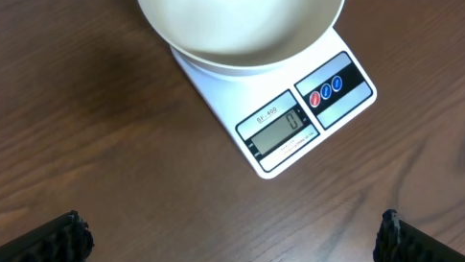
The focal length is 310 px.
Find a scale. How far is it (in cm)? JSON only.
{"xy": [281, 108], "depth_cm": 30.6}
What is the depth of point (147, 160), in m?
0.31
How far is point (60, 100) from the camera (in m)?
0.32
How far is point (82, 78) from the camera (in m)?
0.32
